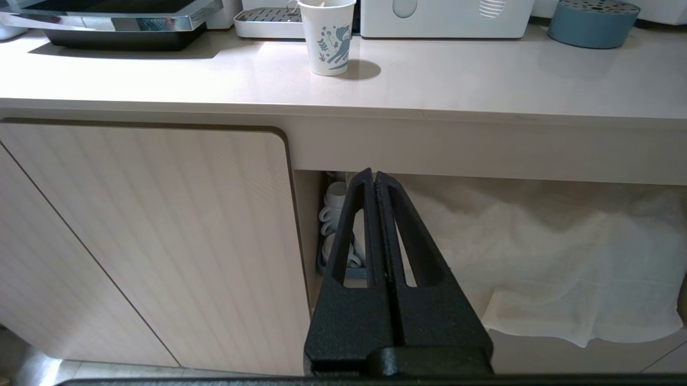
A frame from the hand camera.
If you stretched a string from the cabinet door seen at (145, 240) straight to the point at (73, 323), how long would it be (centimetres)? That's roughly 49.1 centimetres.
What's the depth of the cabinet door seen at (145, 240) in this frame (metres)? 0.620 metres, roughly.
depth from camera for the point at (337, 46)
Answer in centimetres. 46.1 centimetres or so.
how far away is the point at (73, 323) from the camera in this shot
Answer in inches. About 34.9 inches from the camera.
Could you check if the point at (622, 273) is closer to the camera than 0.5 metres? no
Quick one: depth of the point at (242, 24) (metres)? It's about 0.586 metres away.
